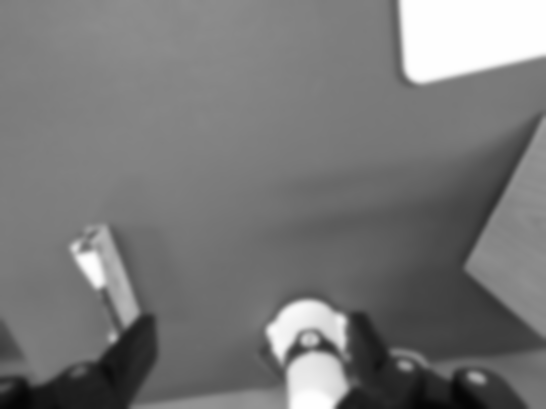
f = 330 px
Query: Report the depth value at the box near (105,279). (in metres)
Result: ~0.63 meters
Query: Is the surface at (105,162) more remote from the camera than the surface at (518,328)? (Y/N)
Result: N
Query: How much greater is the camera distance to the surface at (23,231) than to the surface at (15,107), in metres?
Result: ~0.09 meters
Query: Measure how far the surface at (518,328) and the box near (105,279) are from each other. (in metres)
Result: ~0.96 meters
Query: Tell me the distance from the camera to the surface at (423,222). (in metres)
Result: ~0.70 meters
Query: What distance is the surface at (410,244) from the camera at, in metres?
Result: ~0.72 meters
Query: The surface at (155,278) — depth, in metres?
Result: ~0.72 meters
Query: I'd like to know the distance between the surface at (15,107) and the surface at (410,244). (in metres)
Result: ~0.80 meters
